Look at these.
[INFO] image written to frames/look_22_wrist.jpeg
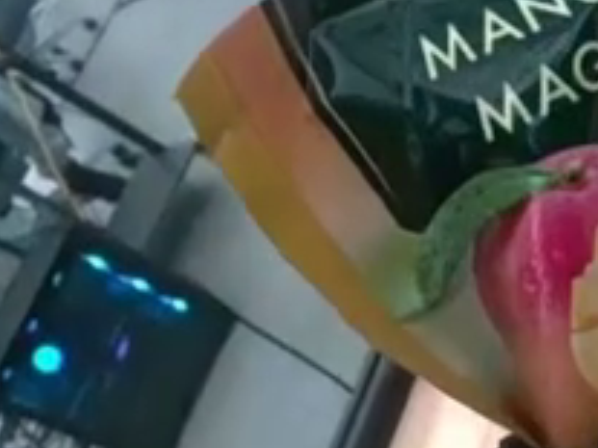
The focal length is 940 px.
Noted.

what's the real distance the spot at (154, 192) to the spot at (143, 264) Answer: 667 mm.
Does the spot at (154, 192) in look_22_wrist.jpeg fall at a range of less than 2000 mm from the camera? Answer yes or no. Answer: No.
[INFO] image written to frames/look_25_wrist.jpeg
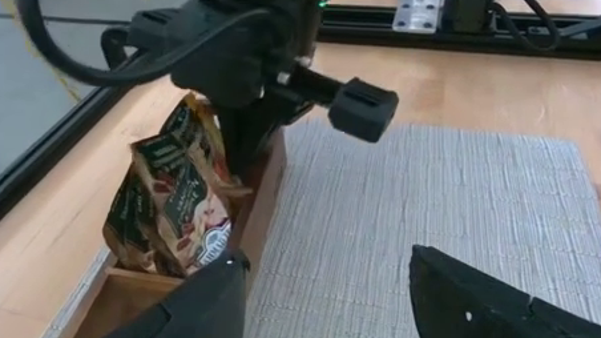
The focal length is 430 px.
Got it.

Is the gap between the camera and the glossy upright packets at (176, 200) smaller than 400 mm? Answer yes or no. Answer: Yes.
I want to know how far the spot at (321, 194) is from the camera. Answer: 348 mm.
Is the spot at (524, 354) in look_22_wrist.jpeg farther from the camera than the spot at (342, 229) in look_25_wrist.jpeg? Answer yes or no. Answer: No.
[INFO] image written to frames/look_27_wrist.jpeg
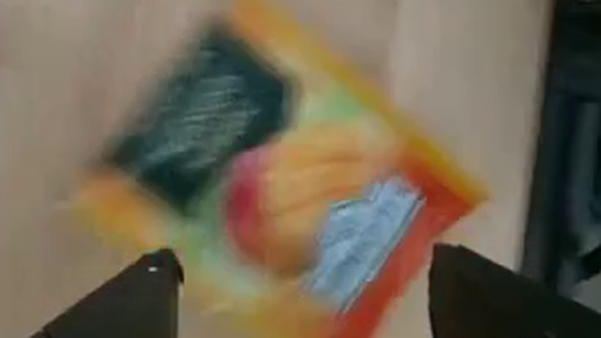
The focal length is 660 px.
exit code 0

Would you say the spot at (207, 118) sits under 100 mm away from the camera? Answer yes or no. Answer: No.
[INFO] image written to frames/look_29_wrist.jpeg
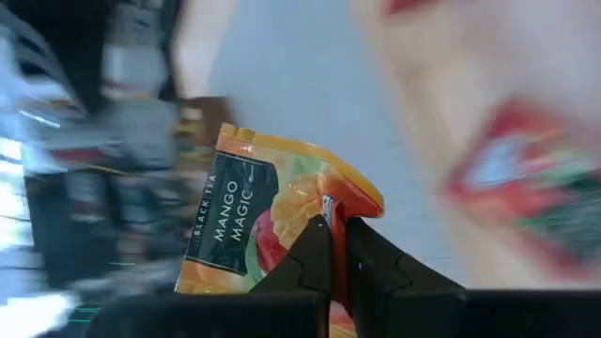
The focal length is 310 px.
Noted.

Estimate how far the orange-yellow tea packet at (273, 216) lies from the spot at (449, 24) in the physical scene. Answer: 157 mm.
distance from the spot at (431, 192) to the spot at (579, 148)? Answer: 82 mm.
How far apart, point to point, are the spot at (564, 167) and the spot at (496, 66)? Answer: 61 mm.
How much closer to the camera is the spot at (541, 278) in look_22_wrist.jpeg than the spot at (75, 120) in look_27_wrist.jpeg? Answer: 46 mm.
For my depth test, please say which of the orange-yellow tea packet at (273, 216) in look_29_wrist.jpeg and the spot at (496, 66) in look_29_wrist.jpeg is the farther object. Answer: The spot at (496, 66) in look_29_wrist.jpeg.
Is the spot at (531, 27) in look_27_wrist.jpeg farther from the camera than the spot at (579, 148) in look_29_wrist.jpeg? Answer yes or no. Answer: Yes.
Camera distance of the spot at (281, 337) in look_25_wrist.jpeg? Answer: 259 mm.
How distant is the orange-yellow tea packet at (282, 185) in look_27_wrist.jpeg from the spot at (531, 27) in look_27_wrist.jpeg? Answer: 83 mm.
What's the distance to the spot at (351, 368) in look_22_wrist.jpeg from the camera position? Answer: 1994 mm.
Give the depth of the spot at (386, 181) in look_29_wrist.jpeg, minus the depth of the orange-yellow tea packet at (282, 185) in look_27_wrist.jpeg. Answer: 86 mm.
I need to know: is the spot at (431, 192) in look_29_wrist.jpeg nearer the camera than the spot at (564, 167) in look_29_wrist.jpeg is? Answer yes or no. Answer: No.
